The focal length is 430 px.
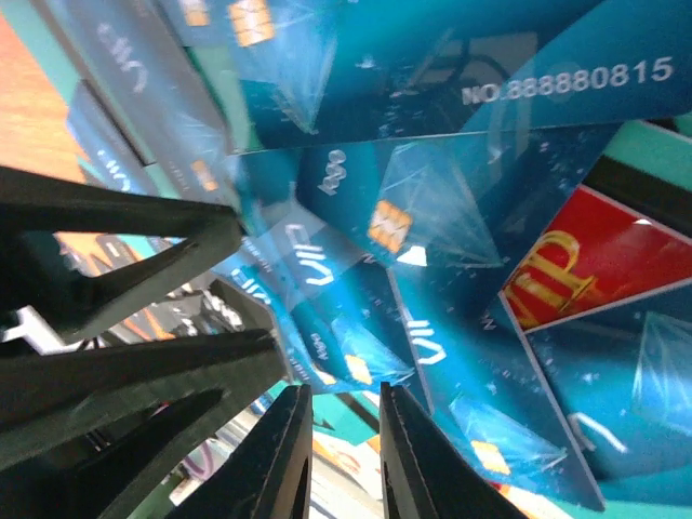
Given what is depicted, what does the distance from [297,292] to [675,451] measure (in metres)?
0.103

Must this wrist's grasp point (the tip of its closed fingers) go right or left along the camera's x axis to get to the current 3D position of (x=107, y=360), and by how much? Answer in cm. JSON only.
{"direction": "left", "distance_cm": 4.7}

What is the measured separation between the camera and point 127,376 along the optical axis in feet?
0.268

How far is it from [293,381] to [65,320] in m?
0.097

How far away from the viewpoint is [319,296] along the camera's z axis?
132 mm

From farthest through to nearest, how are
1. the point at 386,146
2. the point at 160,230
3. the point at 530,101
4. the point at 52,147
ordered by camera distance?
the point at 52,147
the point at 160,230
the point at 386,146
the point at 530,101

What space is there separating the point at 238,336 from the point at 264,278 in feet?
0.187

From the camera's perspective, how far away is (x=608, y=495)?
105mm

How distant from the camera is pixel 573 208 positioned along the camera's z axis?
69 mm

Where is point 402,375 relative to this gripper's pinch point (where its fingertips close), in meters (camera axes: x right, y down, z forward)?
(0.017, 0.002, 0.031)

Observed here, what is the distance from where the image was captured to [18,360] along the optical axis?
7.9cm

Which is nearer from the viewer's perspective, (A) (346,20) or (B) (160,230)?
(A) (346,20)

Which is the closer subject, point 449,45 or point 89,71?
point 449,45

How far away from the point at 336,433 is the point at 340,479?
75 mm

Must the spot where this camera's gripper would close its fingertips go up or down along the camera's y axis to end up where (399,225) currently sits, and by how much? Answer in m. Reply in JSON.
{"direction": "up", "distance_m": 0.041}

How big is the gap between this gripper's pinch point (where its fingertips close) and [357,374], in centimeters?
4.9

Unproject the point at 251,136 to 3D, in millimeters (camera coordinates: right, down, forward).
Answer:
(-24, -32, 112)

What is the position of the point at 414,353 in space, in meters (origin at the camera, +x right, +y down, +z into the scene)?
(0.020, 0.026, 0.116)

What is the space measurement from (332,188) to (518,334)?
0.171 ft

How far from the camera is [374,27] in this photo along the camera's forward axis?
0.235 feet

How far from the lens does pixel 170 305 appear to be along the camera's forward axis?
268 millimetres

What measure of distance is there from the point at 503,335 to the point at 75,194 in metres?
0.120

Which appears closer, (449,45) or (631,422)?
(449,45)

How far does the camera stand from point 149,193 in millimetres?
187

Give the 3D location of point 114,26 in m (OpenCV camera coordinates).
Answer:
(-0.070, -0.071, 0.129)

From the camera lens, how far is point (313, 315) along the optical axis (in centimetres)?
14.2

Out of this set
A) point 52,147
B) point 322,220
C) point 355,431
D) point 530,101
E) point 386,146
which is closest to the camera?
point 530,101
